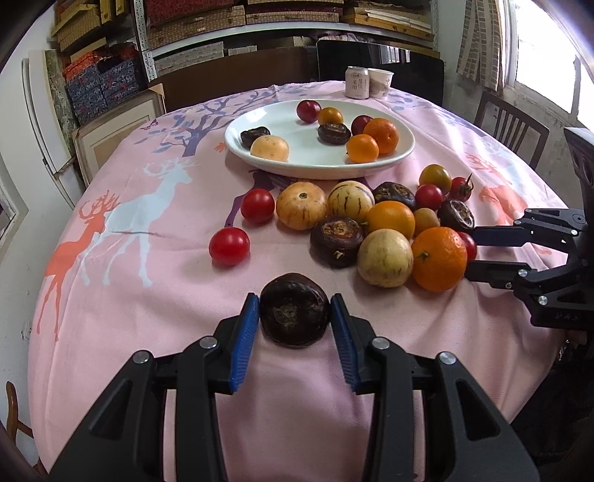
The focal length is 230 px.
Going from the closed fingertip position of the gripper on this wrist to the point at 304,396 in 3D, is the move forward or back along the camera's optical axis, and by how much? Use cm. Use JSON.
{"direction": "back", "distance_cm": 2.8}

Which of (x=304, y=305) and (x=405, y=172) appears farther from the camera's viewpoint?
(x=405, y=172)

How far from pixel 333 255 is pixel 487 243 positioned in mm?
144

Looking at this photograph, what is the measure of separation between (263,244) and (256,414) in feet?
0.418

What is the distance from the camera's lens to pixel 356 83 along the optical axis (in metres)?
0.463

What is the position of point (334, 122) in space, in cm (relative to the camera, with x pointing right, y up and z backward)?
(5.9, 17.6, -29.5)

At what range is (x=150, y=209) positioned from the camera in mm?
222

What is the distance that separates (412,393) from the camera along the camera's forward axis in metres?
0.050

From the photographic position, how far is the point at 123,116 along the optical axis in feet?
2.736

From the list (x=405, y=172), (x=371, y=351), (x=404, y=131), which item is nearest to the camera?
(x=371, y=351)

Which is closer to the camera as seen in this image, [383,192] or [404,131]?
[383,192]

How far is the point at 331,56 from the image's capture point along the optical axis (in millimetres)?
2154

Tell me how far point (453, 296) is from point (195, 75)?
4.466 feet

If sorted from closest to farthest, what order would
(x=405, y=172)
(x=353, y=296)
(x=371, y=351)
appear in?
(x=371, y=351) → (x=353, y=296) → (x=405, y=172)

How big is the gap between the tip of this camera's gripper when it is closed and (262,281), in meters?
0.038

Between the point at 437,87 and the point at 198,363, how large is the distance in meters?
1.865

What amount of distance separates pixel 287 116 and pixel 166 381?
0.394 metres

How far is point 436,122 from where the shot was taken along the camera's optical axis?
36.4 centimetres

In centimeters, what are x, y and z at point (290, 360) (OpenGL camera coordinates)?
(-0.2, -6.7, -11.9)

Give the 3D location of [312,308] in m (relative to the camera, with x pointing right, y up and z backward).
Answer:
(0.010, -0.034, -0.116)

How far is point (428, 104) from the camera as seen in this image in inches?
17.60

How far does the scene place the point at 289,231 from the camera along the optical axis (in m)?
0.192

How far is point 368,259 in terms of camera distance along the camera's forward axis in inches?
5.05

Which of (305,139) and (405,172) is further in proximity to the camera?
(305,139)

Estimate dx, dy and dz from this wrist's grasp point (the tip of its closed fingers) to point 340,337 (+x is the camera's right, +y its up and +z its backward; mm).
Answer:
(22, -8, 33)

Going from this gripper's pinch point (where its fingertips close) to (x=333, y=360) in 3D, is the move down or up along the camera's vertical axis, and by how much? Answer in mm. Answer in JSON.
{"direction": "down", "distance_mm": 32}

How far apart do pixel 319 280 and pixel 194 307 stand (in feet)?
0.293
